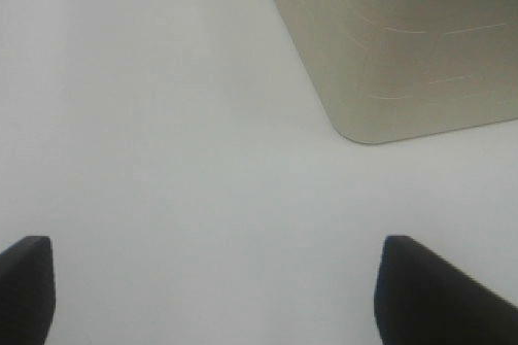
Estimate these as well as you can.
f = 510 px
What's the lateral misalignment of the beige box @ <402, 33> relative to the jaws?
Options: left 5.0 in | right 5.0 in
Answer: right 5.0 in
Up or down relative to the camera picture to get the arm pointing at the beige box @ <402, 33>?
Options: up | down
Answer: up
